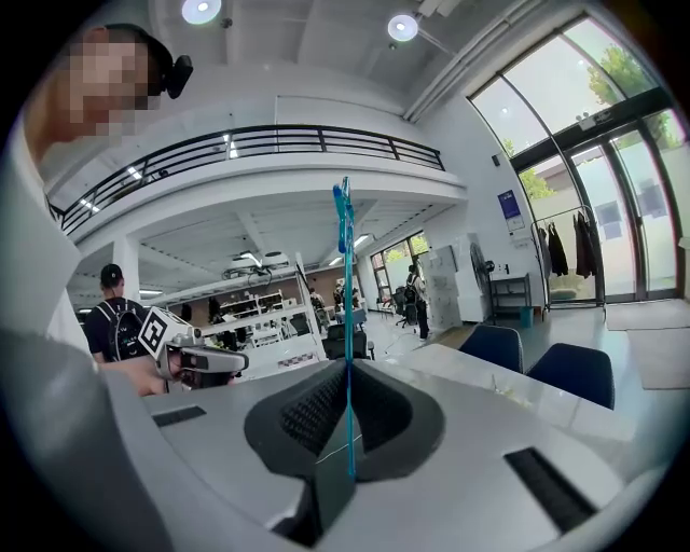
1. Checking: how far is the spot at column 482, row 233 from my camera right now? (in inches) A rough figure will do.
I'd say 112 inches.
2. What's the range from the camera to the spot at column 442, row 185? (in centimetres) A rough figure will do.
It's roughly 267 centimetres from the lens.
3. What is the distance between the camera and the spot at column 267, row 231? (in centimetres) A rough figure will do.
Approximately 307 centimetres.
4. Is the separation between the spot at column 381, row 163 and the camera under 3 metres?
Yep
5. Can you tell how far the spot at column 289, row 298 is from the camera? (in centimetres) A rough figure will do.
That's 642 centimetres.
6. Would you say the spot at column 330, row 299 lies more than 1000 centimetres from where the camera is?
Nope
